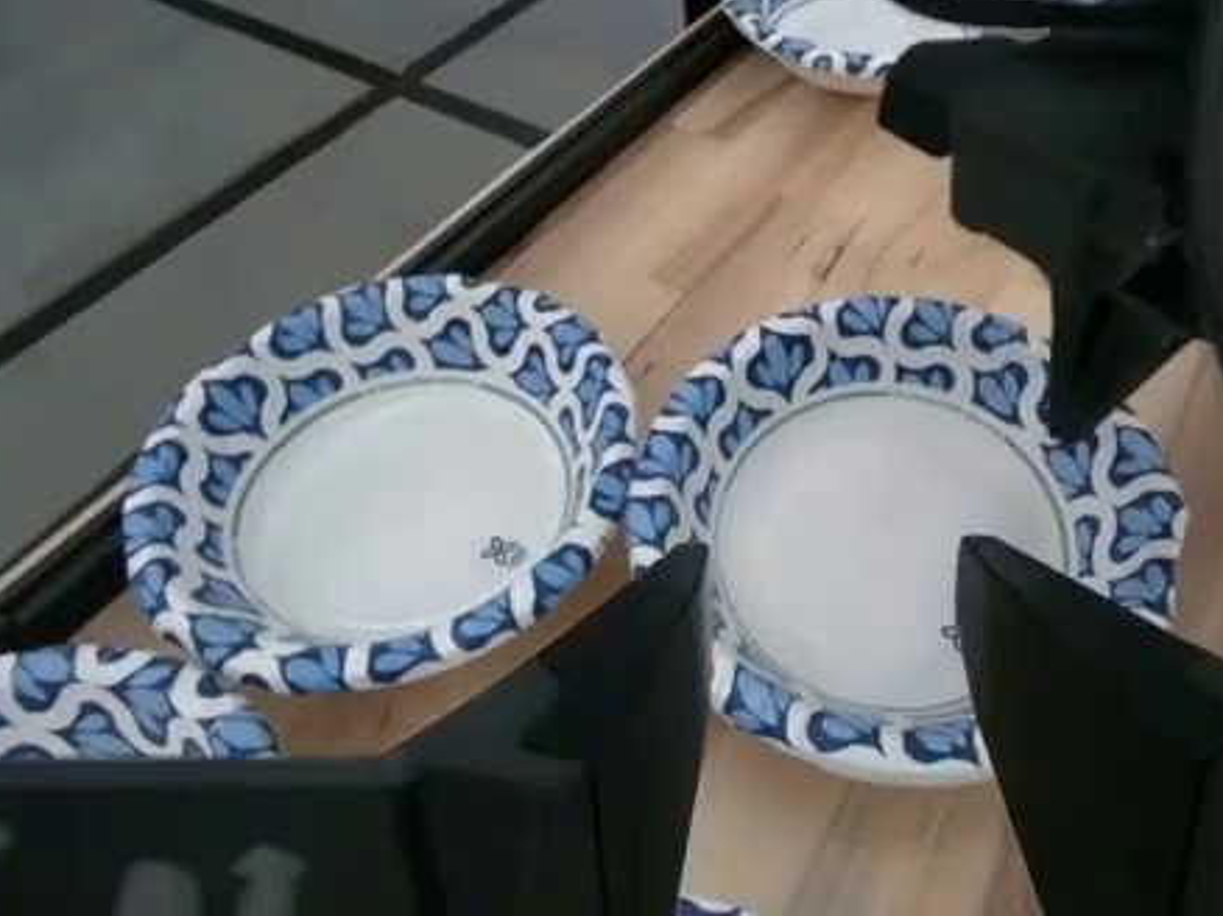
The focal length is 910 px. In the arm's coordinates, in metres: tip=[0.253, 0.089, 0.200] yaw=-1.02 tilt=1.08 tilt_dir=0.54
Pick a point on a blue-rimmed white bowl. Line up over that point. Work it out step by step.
Blue-rimmed white bowl: at (76, 702)
Where the gripper would land: below the image
Offset right in the image ≈ -0.219 m
Offset up in the image ≈ 0.064 m
Image right, in the arm's axes = (cos(yaw), sin(yaw)) = (cos(-1.02), sin(-1.02)) = (0.523, -0.852)
Image up, in the arm's axes = (-sin(yaw), cos(yaw)) = (0.852, 0.523)
Move = offset right × image right + offset up × image up = -0.219 × (0.523, -0.852) + 0.064 × (0.852, 0.523) = (-0.060, 0.220) m
Goal = tip + move = (0.253, 0.089) + (-0.060, 0.220) = (0.193, 0.309) m
Length of the move = √((-0.060)² + 0.220²) = 0.228 m
Lined up before the move (within 0.02 m)? 0.228 ≥ 0.02, so no
